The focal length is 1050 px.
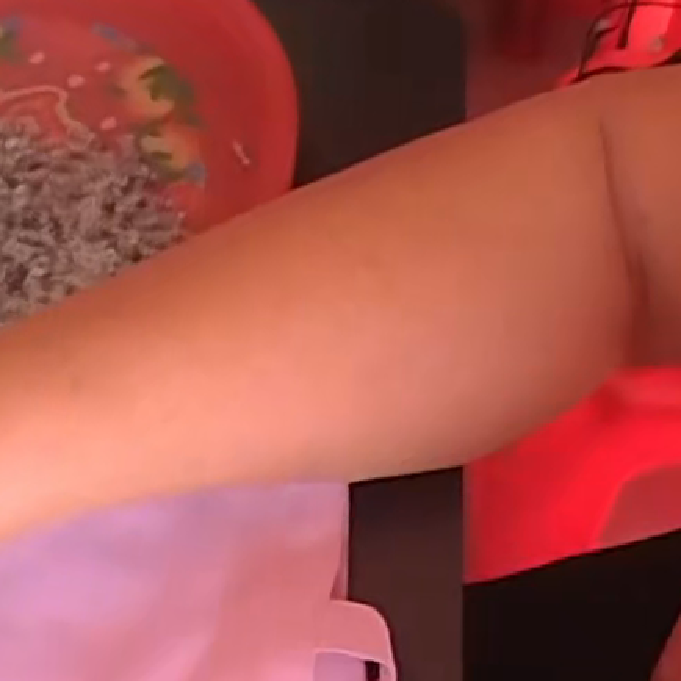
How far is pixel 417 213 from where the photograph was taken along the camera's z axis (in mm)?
283

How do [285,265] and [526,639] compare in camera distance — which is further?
[526,639]

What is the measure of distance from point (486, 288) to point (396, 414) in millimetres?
42

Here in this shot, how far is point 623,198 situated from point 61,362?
15.6cm

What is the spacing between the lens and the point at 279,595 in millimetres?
296

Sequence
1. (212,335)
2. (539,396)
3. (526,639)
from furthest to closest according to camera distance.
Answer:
(526,639), (539,396), (212,335)

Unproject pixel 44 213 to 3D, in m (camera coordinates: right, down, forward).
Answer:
(-0.103, -0.045, 0.373)

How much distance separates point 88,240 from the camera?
14.29 inches

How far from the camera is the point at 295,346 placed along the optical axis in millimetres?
271

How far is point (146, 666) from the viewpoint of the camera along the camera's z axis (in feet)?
0.96

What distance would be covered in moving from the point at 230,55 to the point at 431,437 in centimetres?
18.0

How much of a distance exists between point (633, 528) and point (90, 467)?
54.0cm

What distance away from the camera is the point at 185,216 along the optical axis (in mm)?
375

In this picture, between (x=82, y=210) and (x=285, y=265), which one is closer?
(x=285, y=265)

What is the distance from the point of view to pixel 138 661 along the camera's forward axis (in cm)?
29.4

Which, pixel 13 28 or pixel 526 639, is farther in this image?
pixel 526 639

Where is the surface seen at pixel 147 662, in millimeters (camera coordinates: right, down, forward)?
(-50, 84, 293)

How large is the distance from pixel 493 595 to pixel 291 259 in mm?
319

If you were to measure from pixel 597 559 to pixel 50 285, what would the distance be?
31.4cm

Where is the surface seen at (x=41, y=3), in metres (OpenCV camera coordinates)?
(-0.125, -0.141, 0.437)

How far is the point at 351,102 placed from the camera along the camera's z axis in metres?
0.49

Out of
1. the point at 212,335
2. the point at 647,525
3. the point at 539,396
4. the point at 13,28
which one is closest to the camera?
the point at 212,335

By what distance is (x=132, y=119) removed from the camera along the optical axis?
401 millimetres
